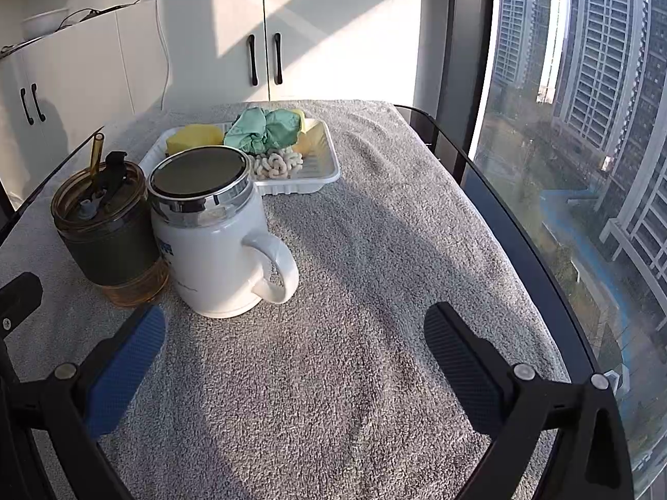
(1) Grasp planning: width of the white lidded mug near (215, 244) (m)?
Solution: about 0.080 metres
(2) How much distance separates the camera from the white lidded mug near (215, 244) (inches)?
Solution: about 8.0 inches
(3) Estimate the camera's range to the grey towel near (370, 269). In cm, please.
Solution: about 29.0 centimetres
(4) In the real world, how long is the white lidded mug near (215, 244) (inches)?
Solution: about 5.5 inches
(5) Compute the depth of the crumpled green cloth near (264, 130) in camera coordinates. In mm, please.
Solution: about 394 millimetres
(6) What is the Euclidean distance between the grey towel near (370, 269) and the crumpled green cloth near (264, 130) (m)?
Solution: about 0.220 metres
